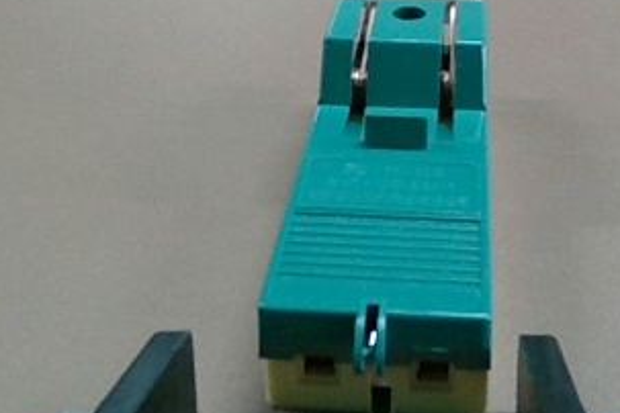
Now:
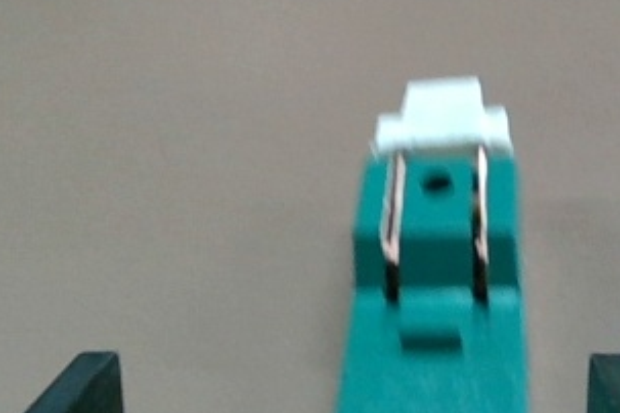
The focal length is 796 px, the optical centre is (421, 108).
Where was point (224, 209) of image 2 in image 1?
[181, 87]
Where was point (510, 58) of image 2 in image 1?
hidden
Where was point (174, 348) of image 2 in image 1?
[119, 185]
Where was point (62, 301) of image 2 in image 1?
[3, 145]
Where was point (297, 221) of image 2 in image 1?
[256, 100]
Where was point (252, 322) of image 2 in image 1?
[203, 170]
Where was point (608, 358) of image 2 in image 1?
on the gripper
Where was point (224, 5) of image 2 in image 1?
out of view
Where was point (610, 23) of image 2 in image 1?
out of view
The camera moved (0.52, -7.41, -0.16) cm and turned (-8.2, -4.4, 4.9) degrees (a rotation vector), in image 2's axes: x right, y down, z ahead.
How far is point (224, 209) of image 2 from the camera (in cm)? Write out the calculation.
In image 1: (181, 87)
Lens distortion: small
Corrected for the turn = (181, 87) rotated by (8.2, 4.4, -4.9) degrees = (238, -9)
Parallax in y = -9 - 209 = -218 px
Pixels from centre = -9 - 108 = -117 px
Depth = (focal length × move down - pixels from centre × move ahead) / parallax = (796 × (-7.41) - (-117) × (-0.16)) / (-218) = (-5898.36 - 18.72) / (-218) = -5917.08 / (-218) = 27.1 cm
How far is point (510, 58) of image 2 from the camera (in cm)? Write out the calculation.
In image 1: hidden, so can't triangulate
Estimated depth ≈ 32.4 cm
